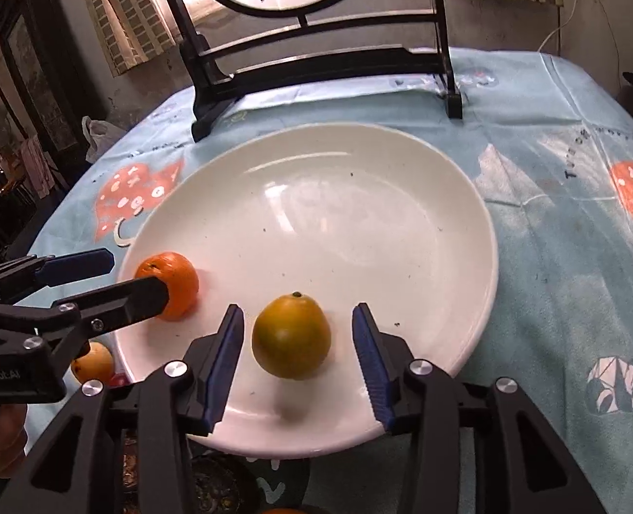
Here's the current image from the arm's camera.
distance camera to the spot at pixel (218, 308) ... 19.0 centimetres
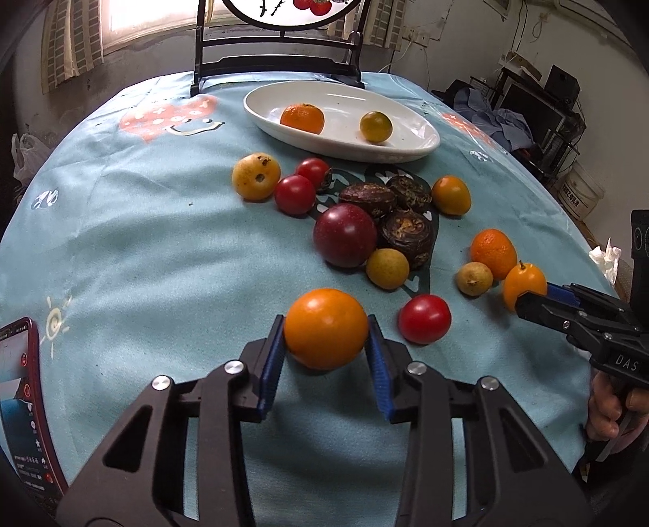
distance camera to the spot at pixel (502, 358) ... 13.4 centimetres
